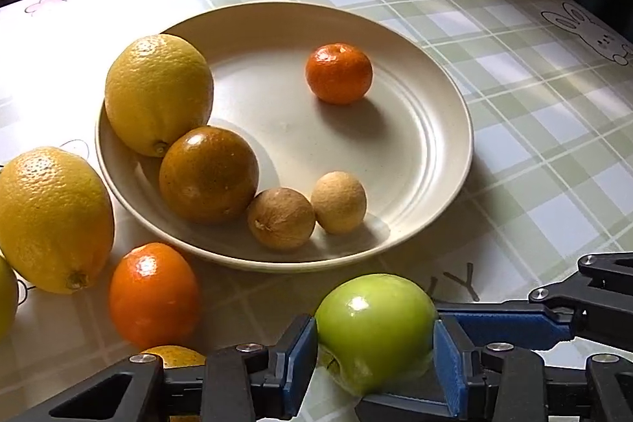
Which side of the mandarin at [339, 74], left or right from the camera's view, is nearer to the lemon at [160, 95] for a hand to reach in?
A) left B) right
A) left
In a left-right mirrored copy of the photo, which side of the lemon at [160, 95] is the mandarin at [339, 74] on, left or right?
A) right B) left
B) left
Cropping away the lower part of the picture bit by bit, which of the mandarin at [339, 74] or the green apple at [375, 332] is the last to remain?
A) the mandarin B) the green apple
A) the mandarin
